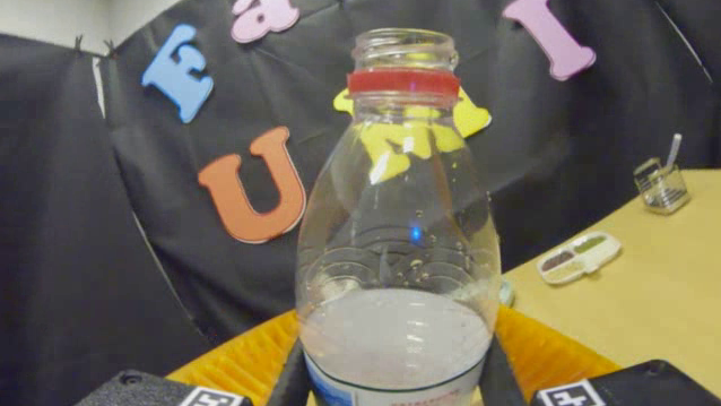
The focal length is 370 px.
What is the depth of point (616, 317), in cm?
37.1
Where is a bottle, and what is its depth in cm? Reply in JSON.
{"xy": [397, 268], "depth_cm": 8.7}
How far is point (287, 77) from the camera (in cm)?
101.5
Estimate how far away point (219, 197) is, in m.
0.974
